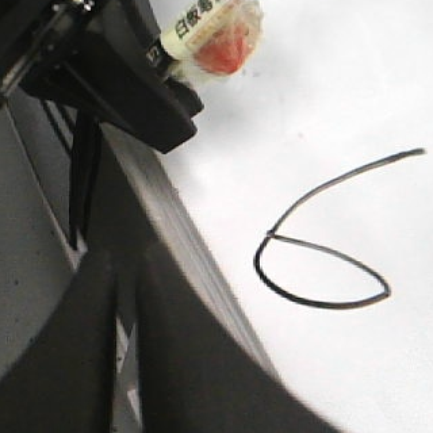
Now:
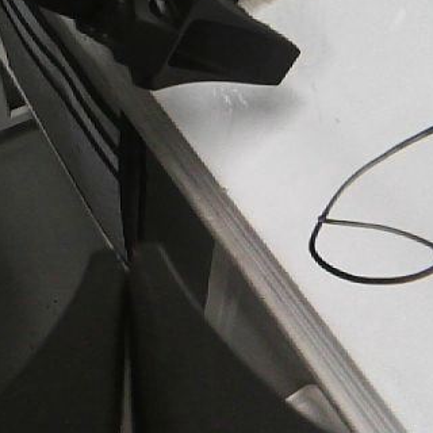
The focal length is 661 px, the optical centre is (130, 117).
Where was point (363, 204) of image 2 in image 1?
[313, 224]
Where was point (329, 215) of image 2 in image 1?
[278, 231]
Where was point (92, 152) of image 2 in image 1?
[49, 125]
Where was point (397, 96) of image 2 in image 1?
[362, 121]
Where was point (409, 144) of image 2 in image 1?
[368, 170]
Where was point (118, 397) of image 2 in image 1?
on the gripper
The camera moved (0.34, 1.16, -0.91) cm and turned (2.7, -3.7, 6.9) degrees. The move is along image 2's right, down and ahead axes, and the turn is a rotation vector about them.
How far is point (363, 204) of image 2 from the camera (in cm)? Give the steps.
In image 1: (313, 224)
Lens distortion: small
With the camera's turn undone = (313, 224) rotated by (-2.7, 3.7, -6.9) degrees = (375, 233)
Parallax in y = 233 - 204 = 29 px
Pixels from centre = 233 - 117 = 116 px
Depth = (focal length * move down - pixels from centre * move ahead) / parallax = (661 * 1.16 - 116 * (-0.91)) / 29 = (766.76 - (-105.56)) / 29 = 872.32 / 29 = 30.1 cm
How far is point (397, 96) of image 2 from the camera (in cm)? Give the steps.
In image 1: (362, 121)
Lens distortion: small
With the camera's turn undone = (362, 121) rotated by (-2.7, 3.7, -6.9) degrees = (412, 121)
Parallax in y = 121 - 96 = 25 px
Pixels from centre = 121 - 117 = 4 px
Depth = (focal length * move down - pixels from centre * move ahead) / parallax = (661 * 1.16 - 4 * (-0.91)) / 25 = (766.76 - (-3.64)) / 25 = 770.4 / 25 = 30.8 cm
